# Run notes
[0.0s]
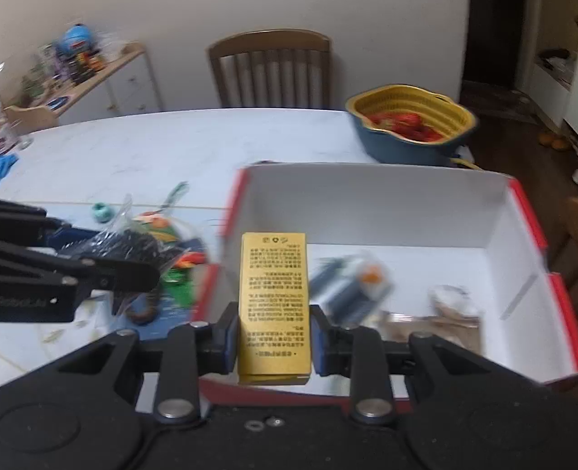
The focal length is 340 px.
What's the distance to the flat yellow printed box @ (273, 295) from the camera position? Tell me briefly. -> Approximately 13.2 cm.
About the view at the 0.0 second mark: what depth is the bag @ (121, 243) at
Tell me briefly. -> Around 17.7 cm.
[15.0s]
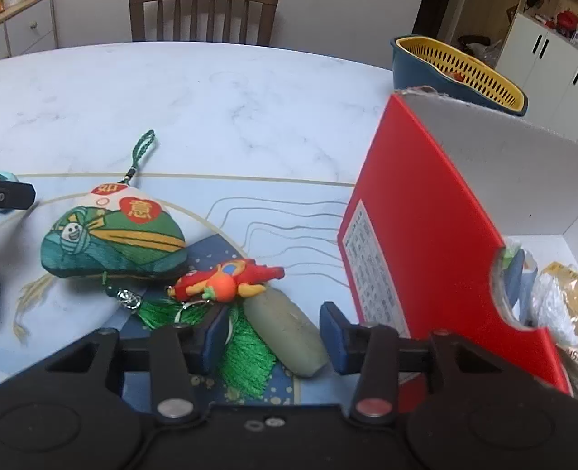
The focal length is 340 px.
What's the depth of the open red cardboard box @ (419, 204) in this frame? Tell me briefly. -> Looks like 13.0 cm.
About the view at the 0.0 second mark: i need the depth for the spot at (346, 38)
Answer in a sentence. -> It's about 109.4 cm away.
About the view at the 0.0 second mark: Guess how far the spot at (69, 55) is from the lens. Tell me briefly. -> Somewhere near 102.4 cm.
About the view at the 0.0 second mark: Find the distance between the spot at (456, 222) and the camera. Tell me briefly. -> Maybe 34.1 cm.
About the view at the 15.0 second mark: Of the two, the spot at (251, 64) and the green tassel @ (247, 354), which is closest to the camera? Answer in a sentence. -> The green tassel @ (247, 354) is closer.
